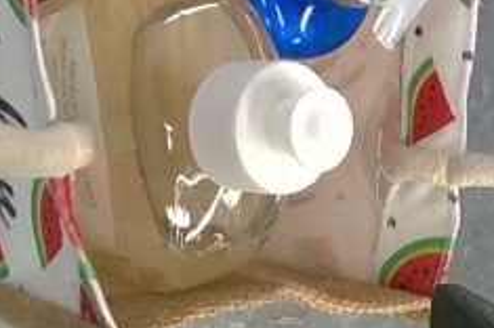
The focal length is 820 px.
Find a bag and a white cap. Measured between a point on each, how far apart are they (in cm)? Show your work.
Bag: pixel (9, 156), depth ≈ 15.8 cm
White cap: pixel (270, 127), depth ≈ 17.9 cm
Gap in the image plane ≈ 5.2 cm
Depth gap = 17.9 − 15.8 = 2.1 cm
Distance = √(gap in the image plane² + depth gap²) = √(5.2² + 2.1²) = 5.6 cm
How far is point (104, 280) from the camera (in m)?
0.220
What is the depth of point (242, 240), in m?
0.217
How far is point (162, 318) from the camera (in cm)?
20.3
